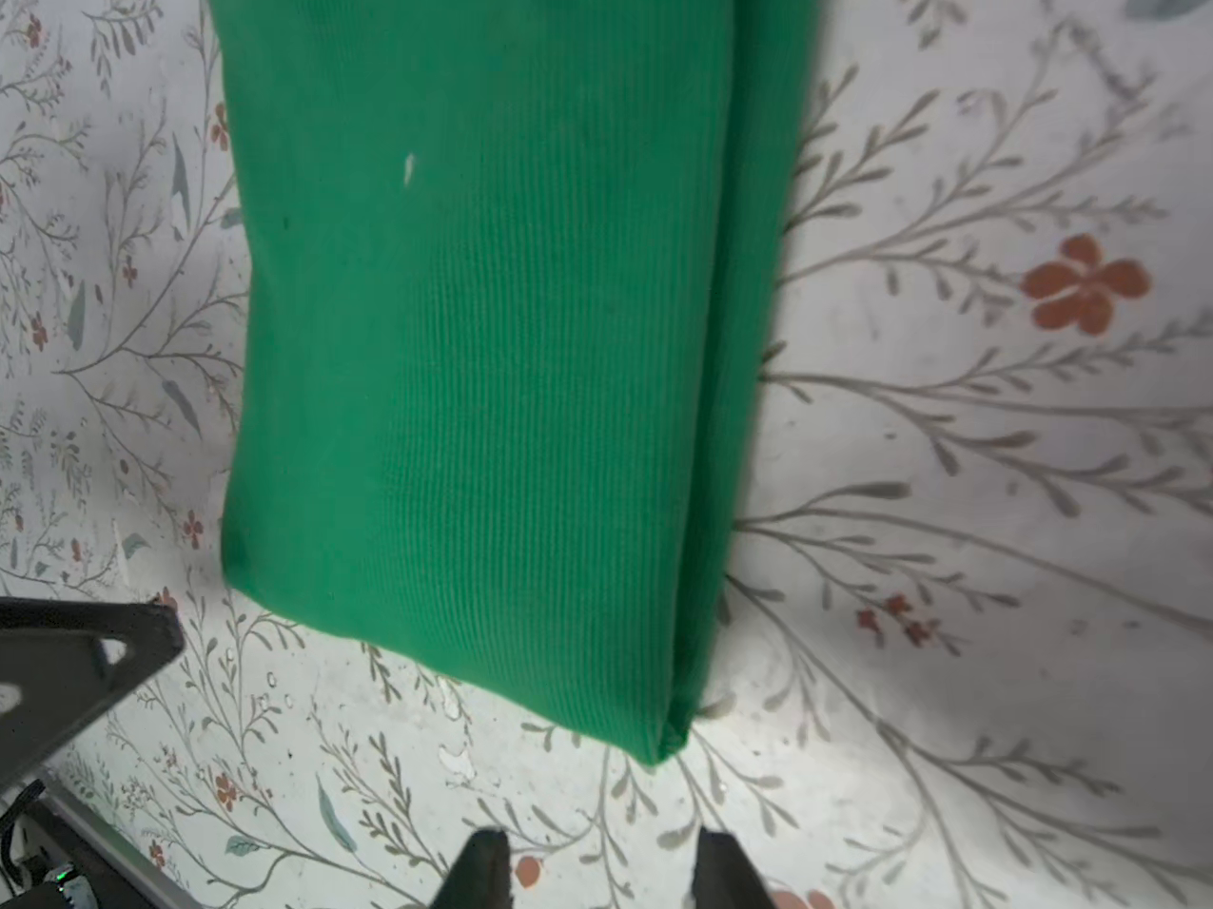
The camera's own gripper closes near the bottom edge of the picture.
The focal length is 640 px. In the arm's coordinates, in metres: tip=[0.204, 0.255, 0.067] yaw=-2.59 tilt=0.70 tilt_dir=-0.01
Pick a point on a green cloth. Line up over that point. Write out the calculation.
Green cloth: at (517, 125)
Going straight down, the gripper lands at: (737, 732)
Offset right in the image ≈ -0.029 m
Offset up in the image ≈ 0.111 m
Image right, in the arm's axes = (cos(yaw), sin(yaw)) = (cos(-2.59), sin(-2.59)) = (-0.852, -0.524)
Image up, in the arm's axes = (-sin(yaw), cos(yaw)) = (0.524, -0.852)
Move = offset right * image right + offset up * image up = -0.029 * (-0.852, -0.524) + 0.111 * (0.524, -0.852) = (0.083, -0.079) m
New position = tip + move = (0.204, 0.255) + (0.083, -0.079) = (0.287, 0.176) m
Length of the move = sqrt(0.083^2 + (-0.079)^2) = 0.115 m
Lined up before moving (within 0.02 m)? 0.115 >= 0.02, so no
